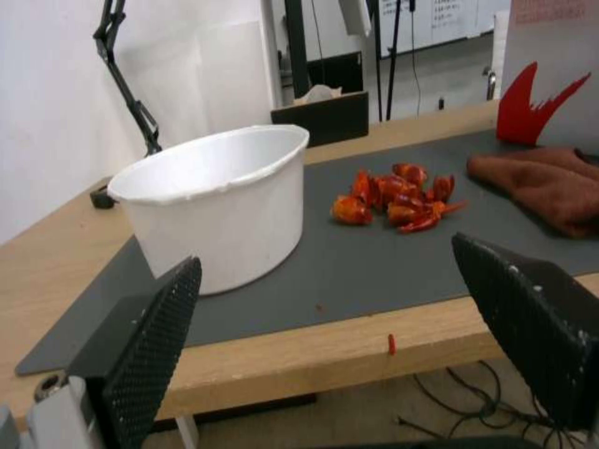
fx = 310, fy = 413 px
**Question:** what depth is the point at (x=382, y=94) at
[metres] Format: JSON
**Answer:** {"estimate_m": 2.41}

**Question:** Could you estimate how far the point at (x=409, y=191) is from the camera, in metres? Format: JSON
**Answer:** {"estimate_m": 0.38}

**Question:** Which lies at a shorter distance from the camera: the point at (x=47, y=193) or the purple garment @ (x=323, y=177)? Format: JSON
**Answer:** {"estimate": null}

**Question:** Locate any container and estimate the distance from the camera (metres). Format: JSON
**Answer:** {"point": [218, 201], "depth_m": 0.27}

